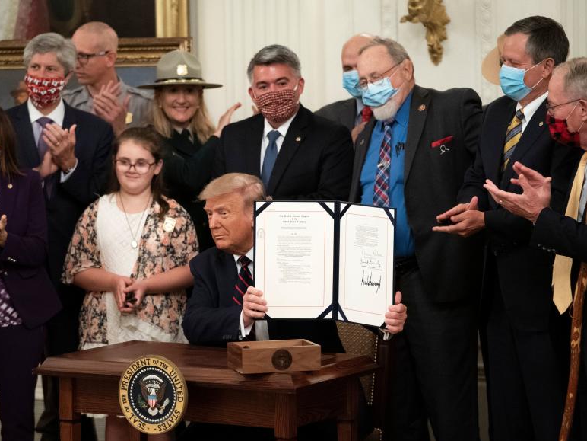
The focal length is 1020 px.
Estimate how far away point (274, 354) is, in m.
3.502
